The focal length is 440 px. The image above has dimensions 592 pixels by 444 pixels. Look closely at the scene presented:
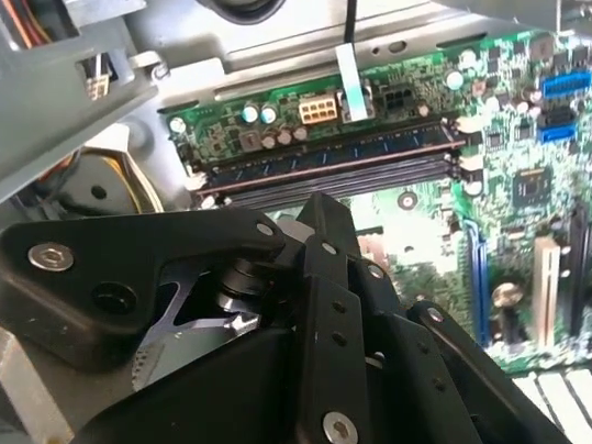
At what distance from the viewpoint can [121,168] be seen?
261 mm

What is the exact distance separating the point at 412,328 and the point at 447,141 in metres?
0.14

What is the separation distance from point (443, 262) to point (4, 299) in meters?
0.26

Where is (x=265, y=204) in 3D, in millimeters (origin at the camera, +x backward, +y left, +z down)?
(-260, 18, -10)

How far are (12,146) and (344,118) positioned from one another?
0.15m

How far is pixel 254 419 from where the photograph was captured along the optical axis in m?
0.07

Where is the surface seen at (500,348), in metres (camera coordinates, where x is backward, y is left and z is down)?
(-0.313, -0.151, 0.094)

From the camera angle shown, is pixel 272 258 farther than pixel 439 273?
No

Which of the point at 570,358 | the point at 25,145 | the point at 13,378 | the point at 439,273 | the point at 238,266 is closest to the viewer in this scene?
the point at 13,378

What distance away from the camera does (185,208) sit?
283 millimetres

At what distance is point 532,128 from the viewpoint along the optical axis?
233mm

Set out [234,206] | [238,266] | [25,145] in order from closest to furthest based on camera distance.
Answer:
[238,266] < [25,145] < [234,206]

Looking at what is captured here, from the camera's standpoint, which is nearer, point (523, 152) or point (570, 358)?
point (523, 152)

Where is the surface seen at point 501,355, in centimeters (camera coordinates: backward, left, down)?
(-31.6, -15.4, 10.0)

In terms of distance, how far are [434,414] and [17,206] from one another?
285mm

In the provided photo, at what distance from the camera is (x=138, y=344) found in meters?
0.07

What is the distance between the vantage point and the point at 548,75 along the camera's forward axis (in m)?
0.22

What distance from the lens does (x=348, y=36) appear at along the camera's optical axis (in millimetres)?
209

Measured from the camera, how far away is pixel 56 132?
158 millimetres

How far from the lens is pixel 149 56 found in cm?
21.9

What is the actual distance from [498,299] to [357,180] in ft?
0.43

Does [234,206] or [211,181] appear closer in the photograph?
[211,181]

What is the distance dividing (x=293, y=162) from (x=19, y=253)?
0.17 meters
